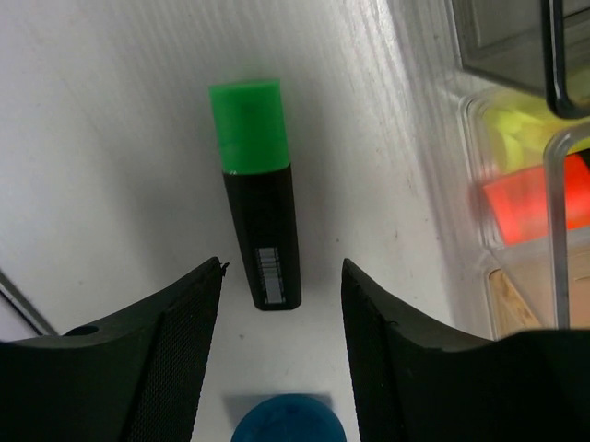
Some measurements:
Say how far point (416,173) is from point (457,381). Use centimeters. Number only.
11.5
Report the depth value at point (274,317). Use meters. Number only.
0.192
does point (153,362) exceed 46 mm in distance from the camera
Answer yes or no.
yes
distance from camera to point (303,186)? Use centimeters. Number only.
15.7
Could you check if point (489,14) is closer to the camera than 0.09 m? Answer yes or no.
no
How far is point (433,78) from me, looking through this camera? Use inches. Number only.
5.3
